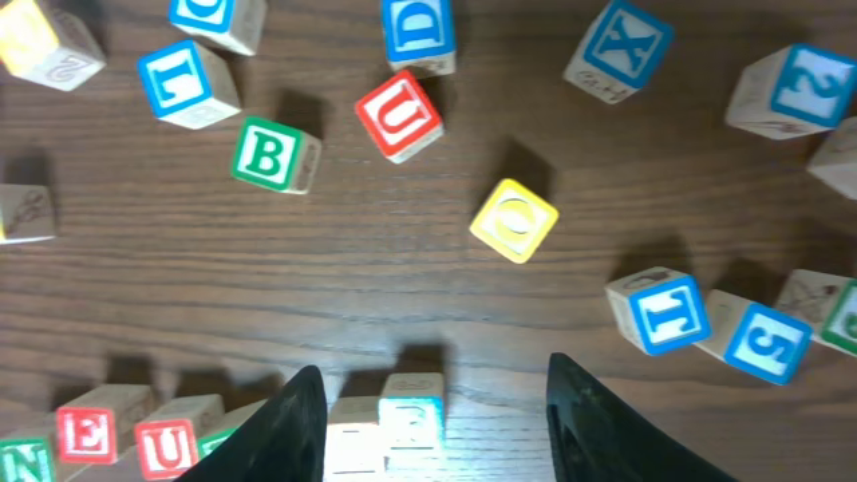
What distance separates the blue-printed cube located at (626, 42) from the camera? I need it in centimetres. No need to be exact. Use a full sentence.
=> The camera is separated from the blue-printed cube located at (626, 42) by 19 centimetres.
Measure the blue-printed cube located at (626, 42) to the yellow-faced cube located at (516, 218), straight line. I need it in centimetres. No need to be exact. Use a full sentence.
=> The estimated distance from the yellow-faced cube located at (516, 218) to the blue-printed cube located at (626, 42) is 9 centimetres.
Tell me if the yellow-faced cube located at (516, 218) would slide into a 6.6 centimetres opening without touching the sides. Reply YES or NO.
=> YES.
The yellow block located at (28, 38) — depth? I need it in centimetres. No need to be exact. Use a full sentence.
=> From where the picture was taken, the yellow block located at (28, 38) is about 21 centimetres away.
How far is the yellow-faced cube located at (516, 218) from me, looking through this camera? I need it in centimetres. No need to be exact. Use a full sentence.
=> Seen from the camera, the yellow-faced cube located at (516, 218) lies at a depth of 20 centimetres.
